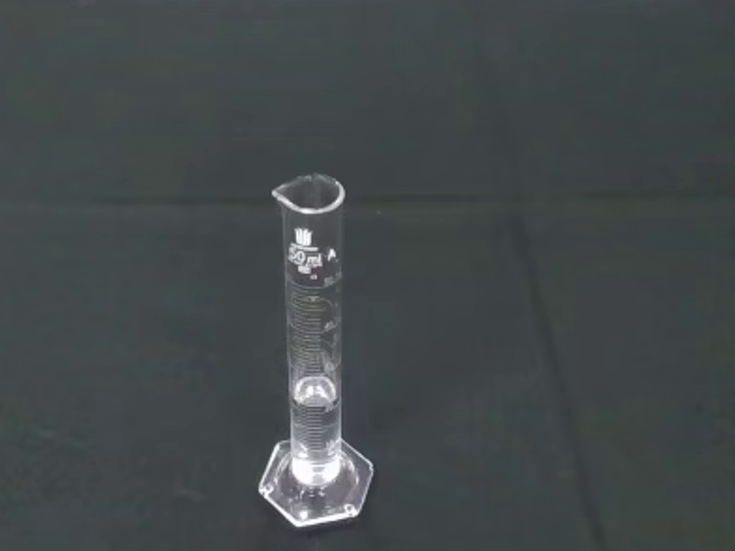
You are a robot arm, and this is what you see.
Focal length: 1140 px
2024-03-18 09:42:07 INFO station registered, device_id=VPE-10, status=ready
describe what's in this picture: a clear graduated cylinder with some clear liquid in it stands on a dark surface.
Please estimate how far point (585, 394) lies from point (546, 77). In meters, please. Number only. 0.347
What's the distance from my viewpoint to the cylinder seen at (312, 358)? In meters, please. Number only. 0.542
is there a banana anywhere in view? no, there's no banana in view.
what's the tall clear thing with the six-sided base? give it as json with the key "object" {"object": "graduated cylinder"}
What's the z-distance of point (10, 392) from the camera? In meters, please. Number only. 0.663
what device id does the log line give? the device id is VPE-10.
